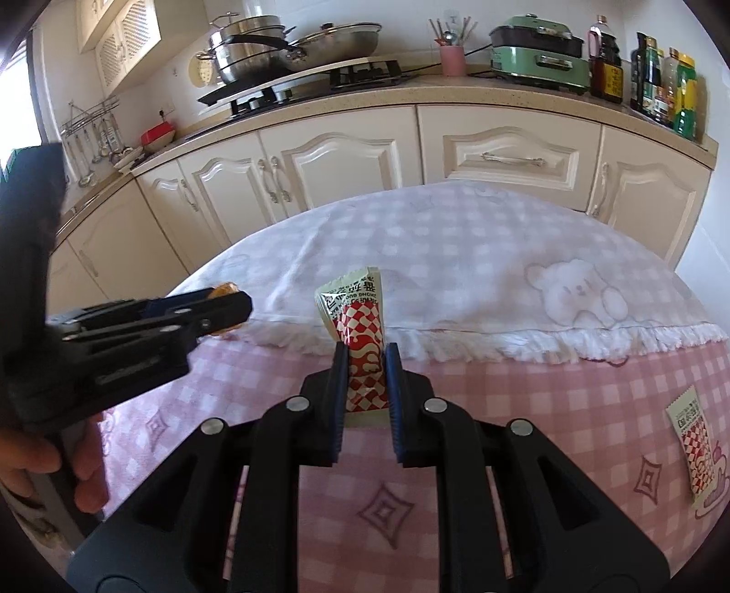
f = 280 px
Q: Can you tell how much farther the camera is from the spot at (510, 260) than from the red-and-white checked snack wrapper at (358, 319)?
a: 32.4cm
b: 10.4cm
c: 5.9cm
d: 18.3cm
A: c
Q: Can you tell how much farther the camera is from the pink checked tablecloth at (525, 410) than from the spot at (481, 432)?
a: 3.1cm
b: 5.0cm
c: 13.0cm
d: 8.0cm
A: b
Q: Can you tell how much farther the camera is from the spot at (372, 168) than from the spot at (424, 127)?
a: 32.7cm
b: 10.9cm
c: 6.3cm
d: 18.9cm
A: b
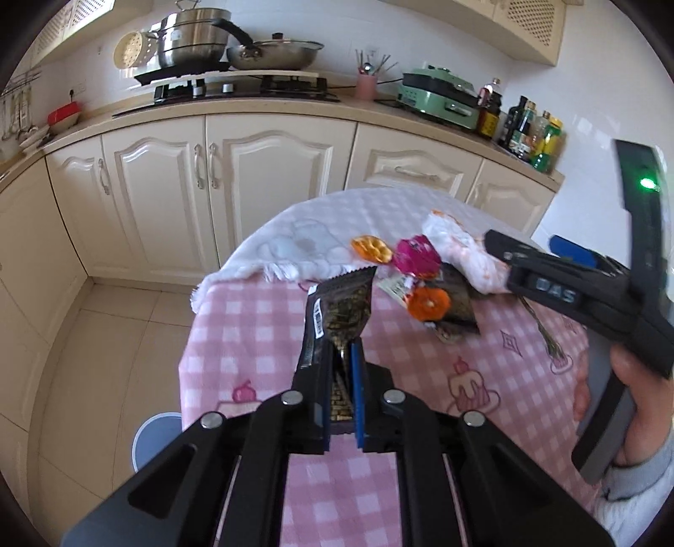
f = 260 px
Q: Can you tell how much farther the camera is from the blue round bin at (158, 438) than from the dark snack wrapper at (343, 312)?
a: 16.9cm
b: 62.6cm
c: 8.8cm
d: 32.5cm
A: d
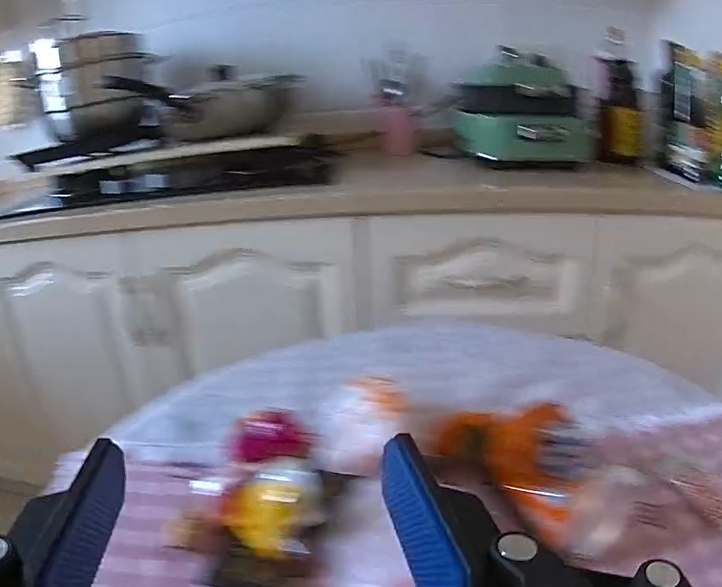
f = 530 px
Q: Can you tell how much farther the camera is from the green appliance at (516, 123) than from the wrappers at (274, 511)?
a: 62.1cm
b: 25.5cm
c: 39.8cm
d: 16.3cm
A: a
